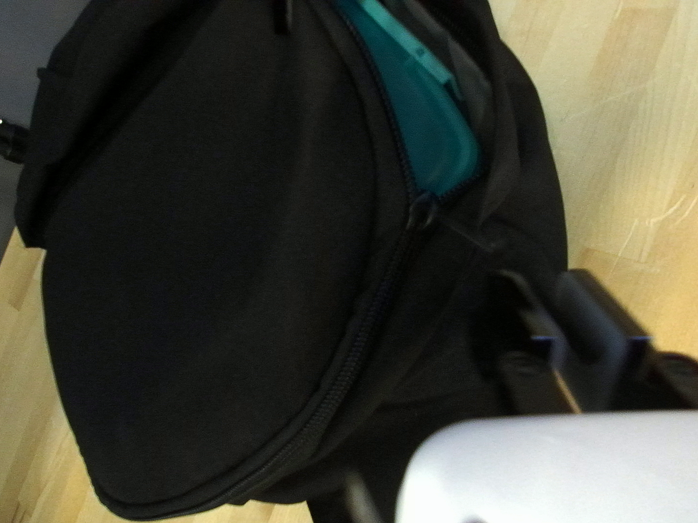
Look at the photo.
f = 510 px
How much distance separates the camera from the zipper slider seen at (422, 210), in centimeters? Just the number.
17.3
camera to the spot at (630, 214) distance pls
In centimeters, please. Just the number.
25.3
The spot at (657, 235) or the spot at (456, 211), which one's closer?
spot at (456, 211)
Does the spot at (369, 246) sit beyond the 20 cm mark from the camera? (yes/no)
No.
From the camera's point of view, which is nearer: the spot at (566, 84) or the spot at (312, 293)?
spot at (312, 293)
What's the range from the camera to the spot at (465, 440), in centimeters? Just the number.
7.8
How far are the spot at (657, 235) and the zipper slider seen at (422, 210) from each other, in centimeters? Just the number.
14.1
